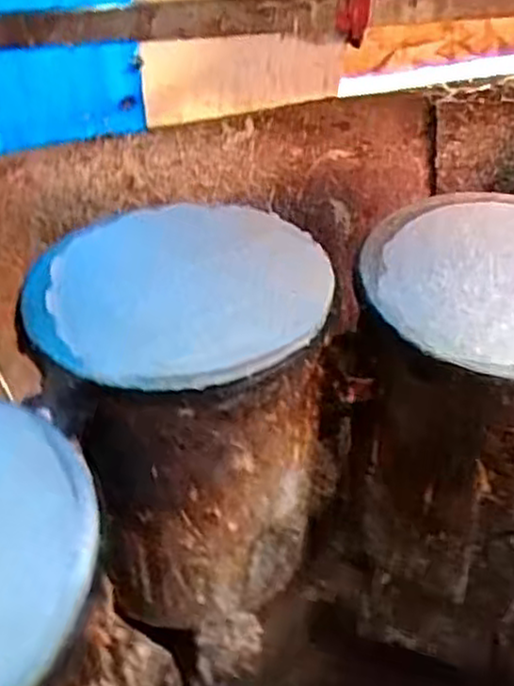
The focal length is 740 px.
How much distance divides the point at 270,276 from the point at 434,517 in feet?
1.43

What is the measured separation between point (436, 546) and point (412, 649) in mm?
273

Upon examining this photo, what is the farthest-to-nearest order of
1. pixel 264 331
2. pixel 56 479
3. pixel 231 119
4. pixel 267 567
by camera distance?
pixel 231 119 > pixel 267 567 > pixel 264 331 > pixel 56 479

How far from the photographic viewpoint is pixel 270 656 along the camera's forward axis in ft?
4.49

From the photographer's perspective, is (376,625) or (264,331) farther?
(376,625)

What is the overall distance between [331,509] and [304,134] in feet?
2.22

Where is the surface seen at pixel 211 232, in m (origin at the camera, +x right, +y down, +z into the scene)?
(-0.060, -0.146, 0.974)

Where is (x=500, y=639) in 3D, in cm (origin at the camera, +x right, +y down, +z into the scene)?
(41.2, 49.8, 127.0)

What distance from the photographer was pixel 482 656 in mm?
1286

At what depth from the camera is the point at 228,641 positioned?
1.15m

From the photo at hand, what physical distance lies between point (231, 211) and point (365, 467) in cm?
42.3

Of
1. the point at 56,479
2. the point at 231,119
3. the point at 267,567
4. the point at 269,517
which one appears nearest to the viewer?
the point at 56,479

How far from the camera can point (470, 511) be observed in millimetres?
1044

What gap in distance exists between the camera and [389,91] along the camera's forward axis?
1288 mm

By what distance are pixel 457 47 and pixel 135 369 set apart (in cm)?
86.5

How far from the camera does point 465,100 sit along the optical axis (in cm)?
130.9

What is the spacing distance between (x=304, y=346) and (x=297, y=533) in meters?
0.39

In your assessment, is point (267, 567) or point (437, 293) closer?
point (437, 293)

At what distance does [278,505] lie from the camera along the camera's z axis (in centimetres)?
103.8

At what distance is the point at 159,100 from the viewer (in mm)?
1213

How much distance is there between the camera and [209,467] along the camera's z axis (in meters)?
0.92

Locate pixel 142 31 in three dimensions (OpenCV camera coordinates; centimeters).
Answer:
(-16.8, -45.7, 107.5)

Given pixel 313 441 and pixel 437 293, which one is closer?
pixel 437 293
